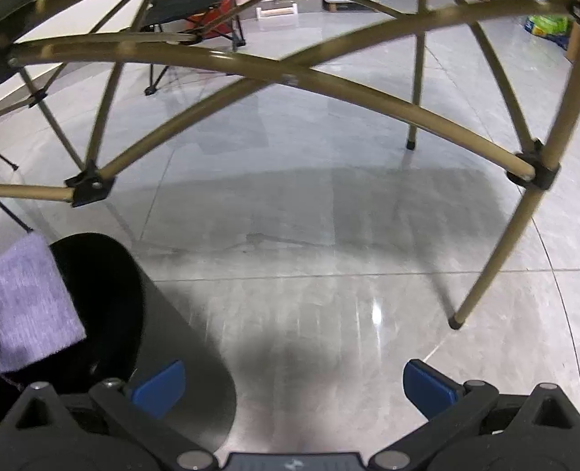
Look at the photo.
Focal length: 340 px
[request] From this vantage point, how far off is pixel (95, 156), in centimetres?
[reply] ~28.3 centimetres
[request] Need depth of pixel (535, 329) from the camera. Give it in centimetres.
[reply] ~42.3 centimetres
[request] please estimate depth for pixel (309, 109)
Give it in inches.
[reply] ~32.8 inches
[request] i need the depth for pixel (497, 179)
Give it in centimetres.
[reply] ~62.7 centimetres
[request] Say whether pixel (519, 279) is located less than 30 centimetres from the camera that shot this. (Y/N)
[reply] N
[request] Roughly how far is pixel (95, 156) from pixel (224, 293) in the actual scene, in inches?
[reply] ~12.5 inches
